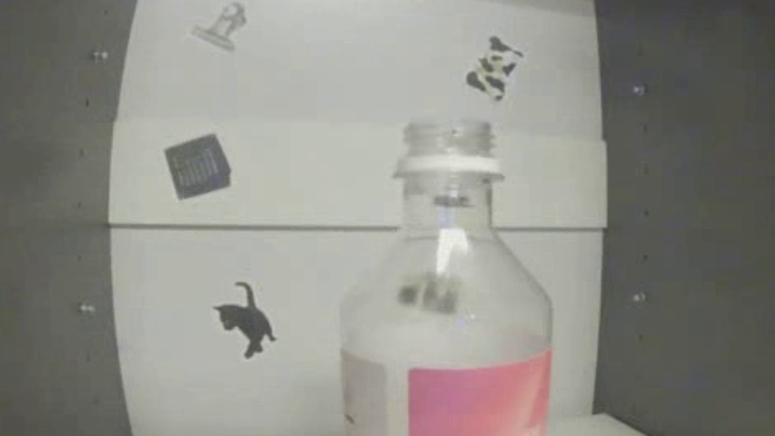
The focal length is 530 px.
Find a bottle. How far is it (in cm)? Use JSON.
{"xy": [450, 413], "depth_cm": 11.3}
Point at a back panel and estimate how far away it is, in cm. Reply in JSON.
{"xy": [369, 52], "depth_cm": 36.4}
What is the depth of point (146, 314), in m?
0.317
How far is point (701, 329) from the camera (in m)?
0.303
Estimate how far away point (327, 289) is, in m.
0.354
